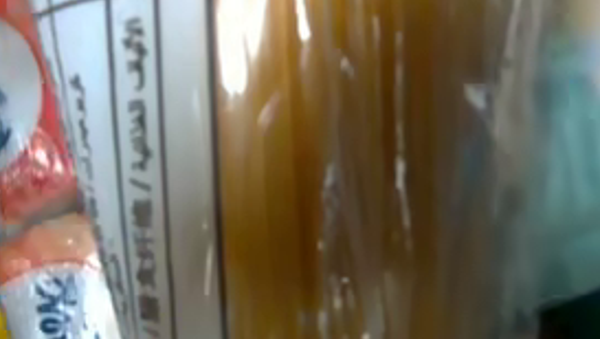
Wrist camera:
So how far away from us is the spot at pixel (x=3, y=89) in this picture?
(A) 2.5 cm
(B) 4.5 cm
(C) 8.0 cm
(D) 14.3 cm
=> (D)
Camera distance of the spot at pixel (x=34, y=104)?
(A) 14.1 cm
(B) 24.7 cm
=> (A)
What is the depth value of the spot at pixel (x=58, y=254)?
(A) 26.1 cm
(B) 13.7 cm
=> (B)
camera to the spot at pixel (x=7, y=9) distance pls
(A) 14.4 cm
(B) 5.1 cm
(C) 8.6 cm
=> (A)
